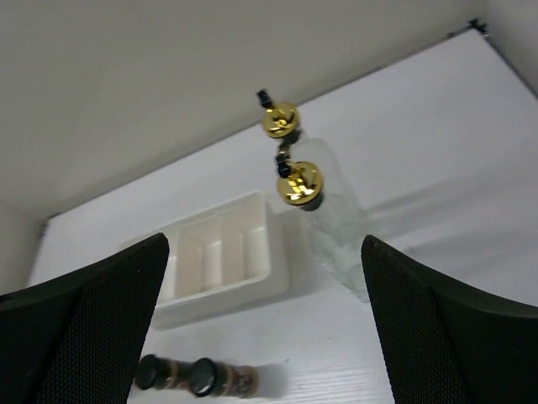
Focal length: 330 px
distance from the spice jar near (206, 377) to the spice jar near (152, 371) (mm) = 83
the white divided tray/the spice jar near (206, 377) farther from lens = white divided tray
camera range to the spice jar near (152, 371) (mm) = 404
